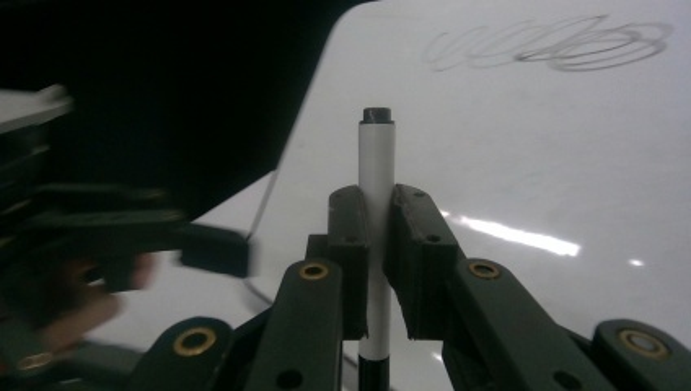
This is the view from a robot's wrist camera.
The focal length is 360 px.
In this picture, how far from the camera is the marker at pixel column 377, row 202 in centimetres? Digits only.
9.6

What's the length of the vector from the point at column 268, row 230 to the point at column 364, row 57 in centimetres? Digits only.
18.1

If I drew a straight line from the marker at pixel column 377, row 202 to the point at column 532, row 271, how long would it be in centimetres? Digits only.
13.6

